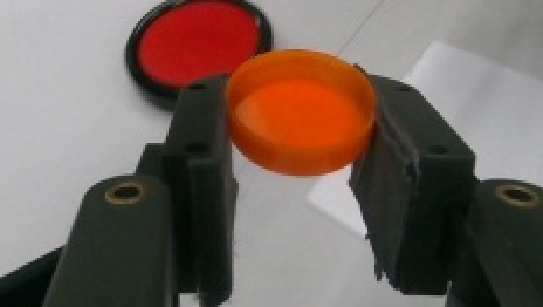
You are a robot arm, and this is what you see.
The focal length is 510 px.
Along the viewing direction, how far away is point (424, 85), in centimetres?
Roughly 22.4 cm.

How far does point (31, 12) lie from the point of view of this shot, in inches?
That's 10.9 in.

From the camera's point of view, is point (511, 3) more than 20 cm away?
yes

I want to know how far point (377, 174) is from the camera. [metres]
Roughly 0.095 m from the viewpoint.

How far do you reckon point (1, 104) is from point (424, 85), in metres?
Straight line: 0.196 m.

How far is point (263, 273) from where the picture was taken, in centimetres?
Depth: 18.1 cm.

